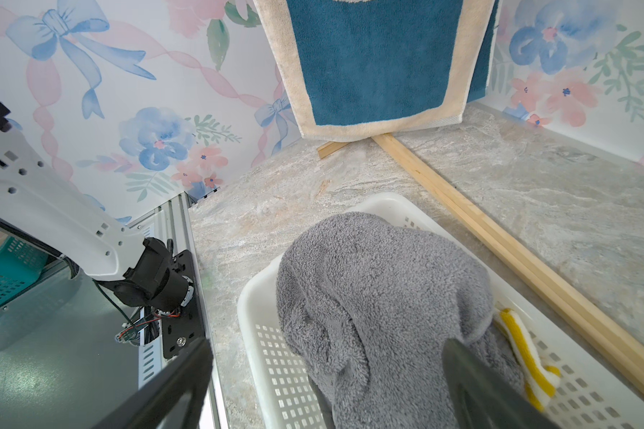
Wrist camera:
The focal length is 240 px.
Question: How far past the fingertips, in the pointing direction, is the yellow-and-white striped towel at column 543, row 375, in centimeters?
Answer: 5.9

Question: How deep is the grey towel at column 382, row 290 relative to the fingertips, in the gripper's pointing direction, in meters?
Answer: 0.091

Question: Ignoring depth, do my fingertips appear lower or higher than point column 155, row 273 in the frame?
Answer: lower

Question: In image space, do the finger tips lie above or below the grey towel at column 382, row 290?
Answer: below

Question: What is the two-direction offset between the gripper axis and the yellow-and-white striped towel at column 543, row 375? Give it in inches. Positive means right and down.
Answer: (6.8, 4.3)

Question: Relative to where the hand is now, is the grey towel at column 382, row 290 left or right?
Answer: right

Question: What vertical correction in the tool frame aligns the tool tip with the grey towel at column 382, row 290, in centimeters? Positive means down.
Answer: 5.5

